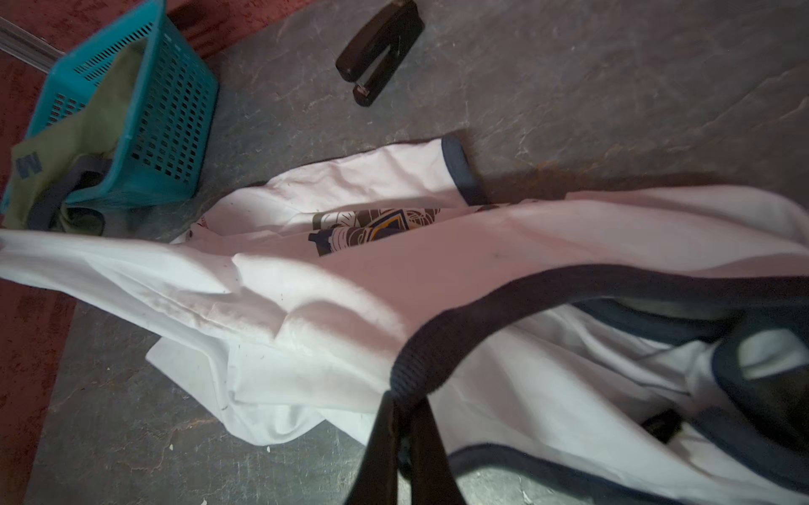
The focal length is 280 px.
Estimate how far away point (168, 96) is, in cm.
37.3
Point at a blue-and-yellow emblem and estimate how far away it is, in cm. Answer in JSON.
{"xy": [376, 225], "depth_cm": 25.7}
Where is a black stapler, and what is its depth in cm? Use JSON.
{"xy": [380, 47], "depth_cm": 28.8}
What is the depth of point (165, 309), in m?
0.20
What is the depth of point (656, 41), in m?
0.22
